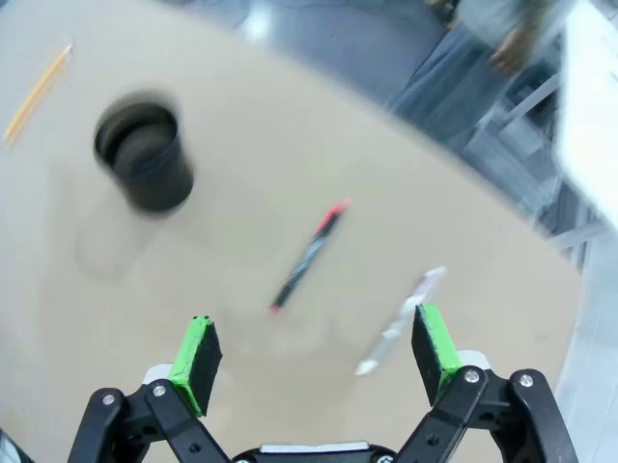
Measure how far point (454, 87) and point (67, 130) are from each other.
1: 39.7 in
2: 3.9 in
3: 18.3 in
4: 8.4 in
1
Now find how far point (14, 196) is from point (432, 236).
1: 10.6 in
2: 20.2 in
2
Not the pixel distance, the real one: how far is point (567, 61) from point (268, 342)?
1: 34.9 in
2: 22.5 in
1
